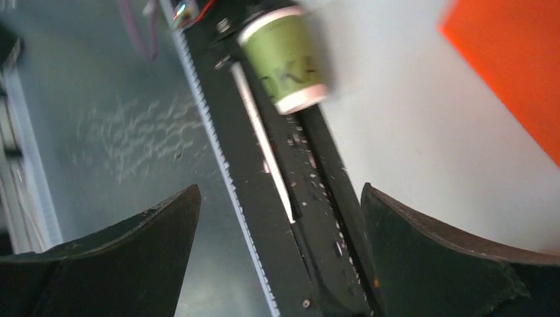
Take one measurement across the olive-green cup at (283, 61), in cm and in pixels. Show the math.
Physical size: about 7.2 cm
Endpoints: (256, 73), (314, 48)
Size in the image = sqrt((314 - 256)^2 + (73 - 48)^2) = 63 px
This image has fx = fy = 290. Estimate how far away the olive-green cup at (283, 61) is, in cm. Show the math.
Depth = focal length * physical size / size in the image = 290 * 7.2 / 63 = 33.1 cm
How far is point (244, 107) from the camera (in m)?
0.40
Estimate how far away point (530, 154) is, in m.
0.30
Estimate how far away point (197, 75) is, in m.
0.42
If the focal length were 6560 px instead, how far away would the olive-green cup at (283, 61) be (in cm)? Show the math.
Depth = focal length * physical size / size in the image = 6560 * 7.2 / 63 = 749.7 cm
